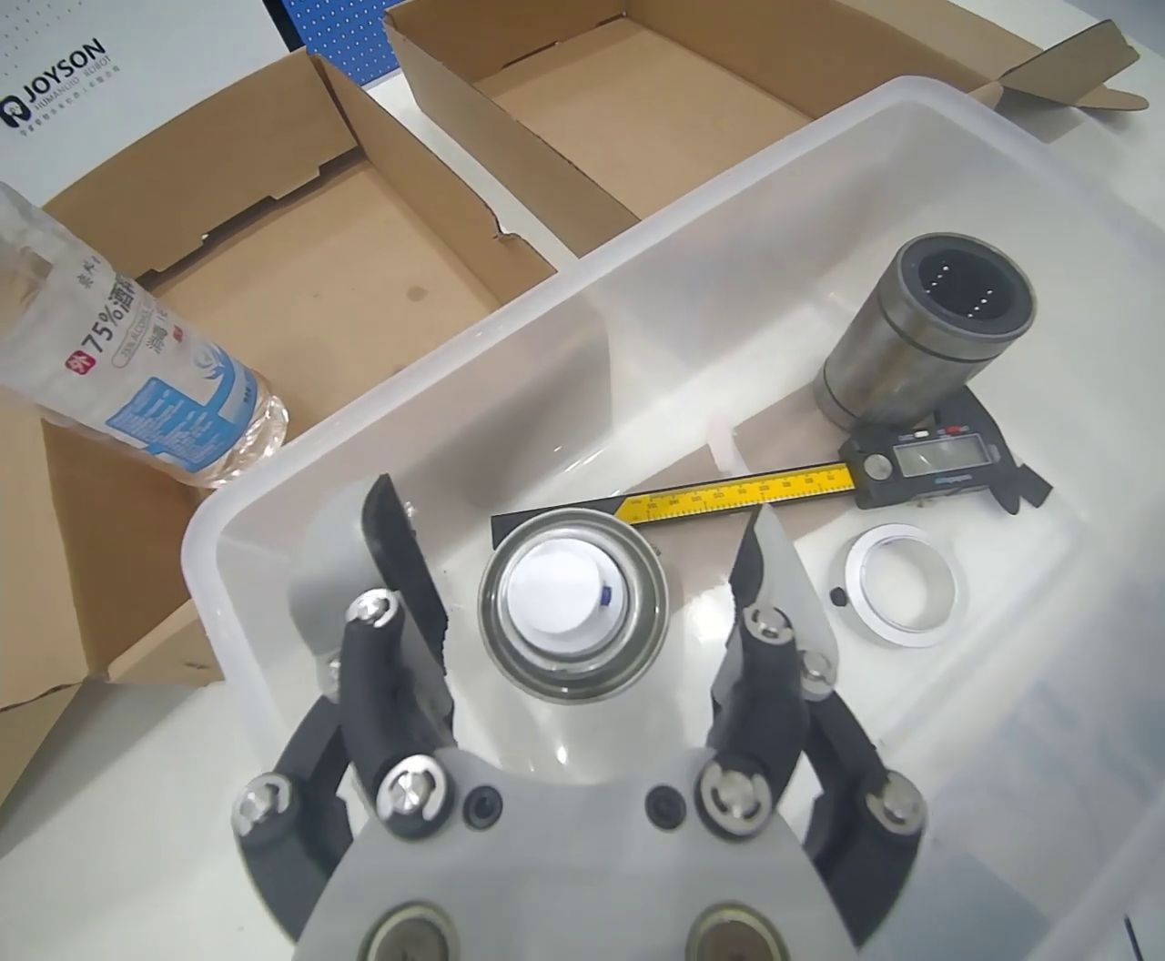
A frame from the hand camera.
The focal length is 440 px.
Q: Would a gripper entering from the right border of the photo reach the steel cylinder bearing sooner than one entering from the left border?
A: yes
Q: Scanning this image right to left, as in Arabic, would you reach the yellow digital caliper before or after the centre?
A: before
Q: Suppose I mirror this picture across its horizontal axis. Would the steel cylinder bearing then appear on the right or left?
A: right
